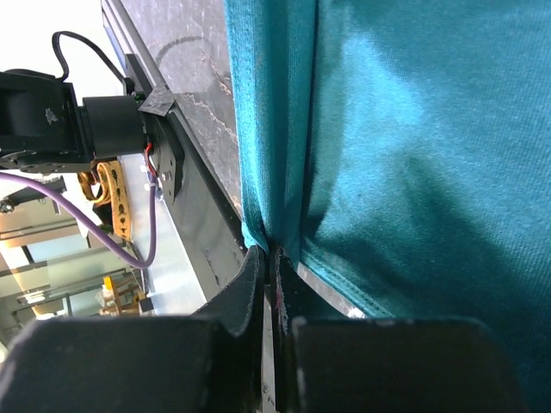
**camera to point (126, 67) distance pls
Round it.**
approx. 41 centimeters

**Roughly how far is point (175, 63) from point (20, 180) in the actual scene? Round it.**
approx. 17 centimeters

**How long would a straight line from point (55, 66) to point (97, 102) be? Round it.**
approx. 34 centimeters

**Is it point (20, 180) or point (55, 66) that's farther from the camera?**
point (55, 66)

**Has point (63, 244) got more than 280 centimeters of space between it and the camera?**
yep

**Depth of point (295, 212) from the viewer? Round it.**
approx. 16 centimeters

